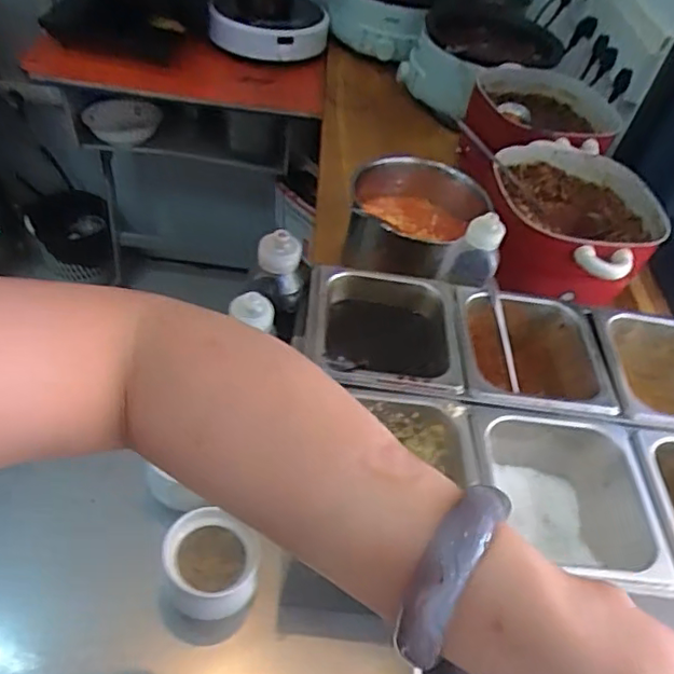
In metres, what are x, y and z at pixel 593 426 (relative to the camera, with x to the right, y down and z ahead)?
(0.257, 0.091, 0.649)

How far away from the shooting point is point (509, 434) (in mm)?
650

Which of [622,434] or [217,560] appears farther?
[622,434]

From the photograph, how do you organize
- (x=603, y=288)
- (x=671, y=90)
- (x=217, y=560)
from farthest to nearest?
1. (x=671, y=90)
2. (x=603, y=288)
3. (x=217, y=560)

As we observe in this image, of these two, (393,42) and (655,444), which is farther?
(393,42)

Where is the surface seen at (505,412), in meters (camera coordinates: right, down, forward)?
(0.169, 0.077, 0.647)

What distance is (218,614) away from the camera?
53.0 centimetres

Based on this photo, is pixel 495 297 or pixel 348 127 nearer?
pixel 495 297

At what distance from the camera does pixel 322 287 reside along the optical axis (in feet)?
2.482

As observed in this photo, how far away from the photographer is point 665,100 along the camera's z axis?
1.160 meters

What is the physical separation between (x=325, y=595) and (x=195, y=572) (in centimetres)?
12.5

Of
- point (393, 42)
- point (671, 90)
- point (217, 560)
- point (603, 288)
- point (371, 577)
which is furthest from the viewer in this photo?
point (393, 42)

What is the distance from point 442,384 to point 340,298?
0.183m

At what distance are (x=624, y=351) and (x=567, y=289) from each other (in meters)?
0.114

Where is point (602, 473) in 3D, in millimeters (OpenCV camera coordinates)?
(267, 139, 650)

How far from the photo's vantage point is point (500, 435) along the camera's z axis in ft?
2.121

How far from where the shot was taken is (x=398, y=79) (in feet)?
4.548

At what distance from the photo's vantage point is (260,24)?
132.1 cm

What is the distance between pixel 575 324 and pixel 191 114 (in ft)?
3.691

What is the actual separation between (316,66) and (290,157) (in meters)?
0.201

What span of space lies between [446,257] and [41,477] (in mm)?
553

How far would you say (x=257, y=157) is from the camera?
58.10 inches

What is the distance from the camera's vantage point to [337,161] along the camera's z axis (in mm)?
1044
